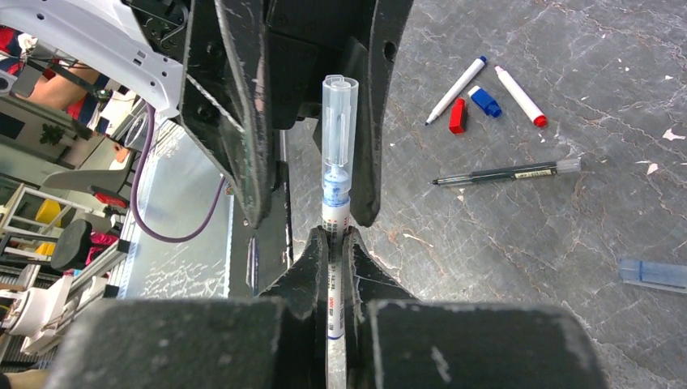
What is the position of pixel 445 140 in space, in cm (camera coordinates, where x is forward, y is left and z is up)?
(34.2, -10.2, 5.4)

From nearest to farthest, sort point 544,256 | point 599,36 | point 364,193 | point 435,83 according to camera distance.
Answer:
point 364,193 → point 544,256 → point 599,36 → point 435,83

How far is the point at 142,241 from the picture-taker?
0.75 metres

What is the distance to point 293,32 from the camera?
16.5cm

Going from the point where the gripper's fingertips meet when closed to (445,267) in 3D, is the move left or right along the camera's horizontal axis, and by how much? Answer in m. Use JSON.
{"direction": "right", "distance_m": 0.088}

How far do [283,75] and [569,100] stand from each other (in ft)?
0.78

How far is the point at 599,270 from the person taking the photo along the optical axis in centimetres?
22.3

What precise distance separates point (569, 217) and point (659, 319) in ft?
0.25

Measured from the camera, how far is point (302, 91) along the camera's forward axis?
0.613 ft

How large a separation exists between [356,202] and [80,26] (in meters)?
0.38

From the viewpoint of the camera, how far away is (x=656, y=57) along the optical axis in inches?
9.90

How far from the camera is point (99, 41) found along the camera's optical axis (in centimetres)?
37.0

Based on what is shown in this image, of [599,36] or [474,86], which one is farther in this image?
[474,86]

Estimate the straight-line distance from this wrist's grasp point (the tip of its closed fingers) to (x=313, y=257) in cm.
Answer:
4.1

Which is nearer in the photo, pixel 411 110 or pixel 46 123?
pixel 411 110

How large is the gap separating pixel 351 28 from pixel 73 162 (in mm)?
6893

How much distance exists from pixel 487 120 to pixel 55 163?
677.3cm

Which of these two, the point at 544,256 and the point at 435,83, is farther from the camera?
the point at 435,83

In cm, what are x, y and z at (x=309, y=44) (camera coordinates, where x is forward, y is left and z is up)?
(17.2, 1.6, 7.5)

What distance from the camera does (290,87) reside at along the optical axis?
183 mm

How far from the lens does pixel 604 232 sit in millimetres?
229

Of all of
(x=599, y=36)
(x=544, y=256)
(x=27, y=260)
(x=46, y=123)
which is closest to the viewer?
(x=544, y=256)

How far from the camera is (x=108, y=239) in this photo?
8.476 feet

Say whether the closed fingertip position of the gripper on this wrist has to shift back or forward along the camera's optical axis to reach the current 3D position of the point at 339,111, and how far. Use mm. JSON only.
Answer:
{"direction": "back", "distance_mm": 35}

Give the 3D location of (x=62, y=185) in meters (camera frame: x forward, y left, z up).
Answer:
(2.293, 1.844, 0.069)

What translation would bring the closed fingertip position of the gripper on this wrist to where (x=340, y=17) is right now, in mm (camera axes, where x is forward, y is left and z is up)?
(19, -1, 103)

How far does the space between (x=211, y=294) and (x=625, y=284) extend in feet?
1.53
